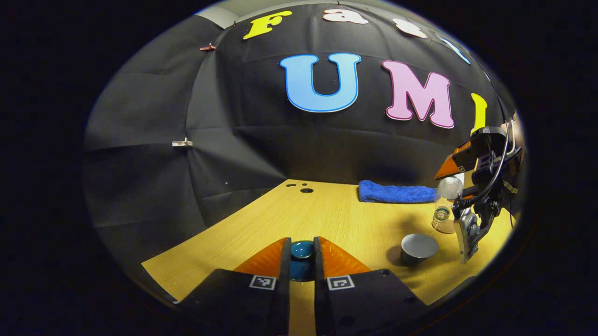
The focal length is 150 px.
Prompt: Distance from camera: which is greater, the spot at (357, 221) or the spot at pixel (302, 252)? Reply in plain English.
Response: For the spot at (357, 221) versus the spot at pixel (302, 252), the deeper object is the spot at (357, 221).

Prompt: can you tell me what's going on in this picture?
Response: a gripper with orange fingers is over a wooden table with a folded cloth and a cup-like container, with another robot arm on the right and colourful letters on a black backdrop behind.

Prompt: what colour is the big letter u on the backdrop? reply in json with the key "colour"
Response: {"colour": "blue"}

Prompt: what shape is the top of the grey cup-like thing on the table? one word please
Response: round

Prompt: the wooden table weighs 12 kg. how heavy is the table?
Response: 12 kg

